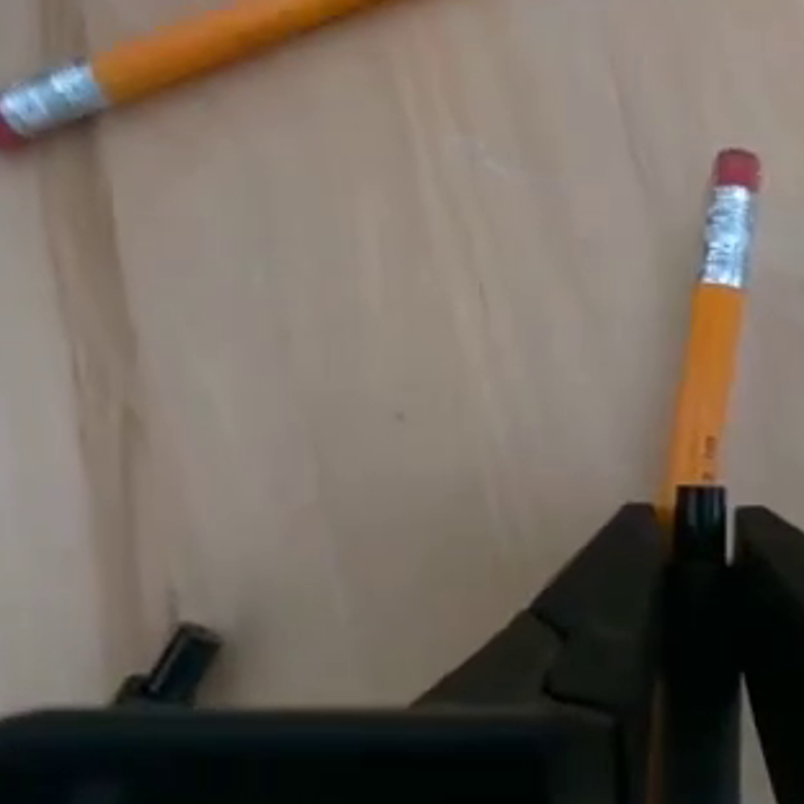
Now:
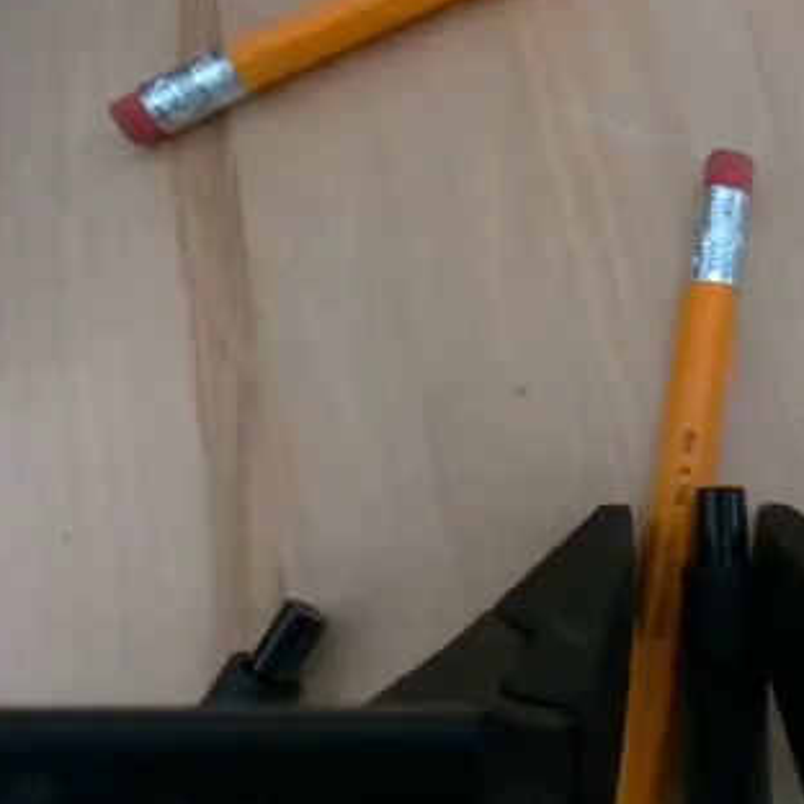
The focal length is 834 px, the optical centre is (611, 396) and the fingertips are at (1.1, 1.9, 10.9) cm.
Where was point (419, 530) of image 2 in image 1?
[308, 552]
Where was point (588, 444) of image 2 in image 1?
[467, 467]
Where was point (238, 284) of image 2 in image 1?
[113, 299]
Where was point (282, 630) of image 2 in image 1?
[177, 653]
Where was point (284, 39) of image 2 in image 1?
[151, 53]
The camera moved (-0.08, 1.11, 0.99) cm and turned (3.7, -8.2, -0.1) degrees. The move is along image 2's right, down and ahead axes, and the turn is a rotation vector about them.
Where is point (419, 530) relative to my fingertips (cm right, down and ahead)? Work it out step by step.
In image 1: (308, 552)
Lens distortion: small
Corrected for the turn = (308, 552) rotated by (-3.7, 8.2, 0.1) degrees = (434, 601)
Disparity in y = 601 - 530 = 71 px
Pixels from centre = 601 - 396 = 205 px
Depth = (focal length · move down - pixels from centre · move ahead) / disparity = (834 · 1.11 - 205 · 0.99) / 71 = (925.74 - 202.95) / 71 = 722.79 / 71 = 10.2 cm
Right of the camera = (x - centre x) · depth / focal length = (419 - 611) · 10.2 / 834 = -2.3 cm
Down from the camera = (y - centre y) · depth / focal length = (530 - 396) · 10.2 / 834 = 1.6 cm
From the fingertips = (right, down, depth) - fingertips = (-2.3, 1.6, 10.2) - (1.1, 1.9, 10.9) = (-3.4, -0.3, -0.7) cm
Between the fingers? maybe
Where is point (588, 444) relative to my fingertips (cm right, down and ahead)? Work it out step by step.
In image 1: (467, 467)
Lens distortion: small
Corrected for the turn = (467, 467) rotated by (-3.7, 8.2, 0.1) degrees = (587, 520)
Disparity in y = 520 - 444 = 76 px
Pixels from centre = 520 - 396 = 124 px
Depth = (focal length · move down - pixels from centre · move ahead) / disparity = (834 · 1.11 - 124 · 0.99) / 76 = (925.74 - 122.76) / 76 = 802.98 / 76 = 10.6 cm
Right of the camera = (x - centre x) · depth / focal length = (588 - 611) · 10.6 / 834 = -0.3 cm
Down from the camera = (y - centre y) · depth / focal length = (444 - 396) · 10.6 / 834 = 0.6 cm
From the fingertips = (right, down, depth) - fingertips = (-0.3, 0.6, 10.6) - (1.1, 1.9, 10.9) = (-1.4, -1.3, -0.3) cm
Between the fingers? maybe
